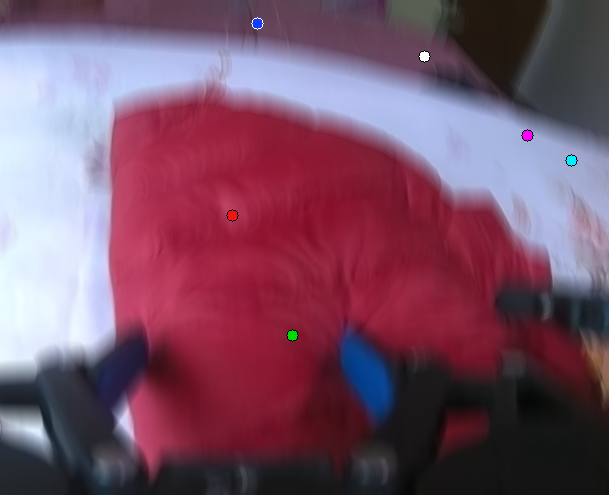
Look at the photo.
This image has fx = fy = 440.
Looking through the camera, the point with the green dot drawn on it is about 15 cm away.
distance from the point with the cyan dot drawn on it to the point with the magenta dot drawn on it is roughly 10 cm
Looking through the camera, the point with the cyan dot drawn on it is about 63 cm away.
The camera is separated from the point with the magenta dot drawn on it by 62 cm.
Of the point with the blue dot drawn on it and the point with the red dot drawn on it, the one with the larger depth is the point with the blue dot drawn on it.
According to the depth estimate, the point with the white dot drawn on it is 167 cm from the camera.
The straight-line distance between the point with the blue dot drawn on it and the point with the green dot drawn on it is 160 cm.
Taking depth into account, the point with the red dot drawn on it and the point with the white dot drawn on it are 175 cm apart.
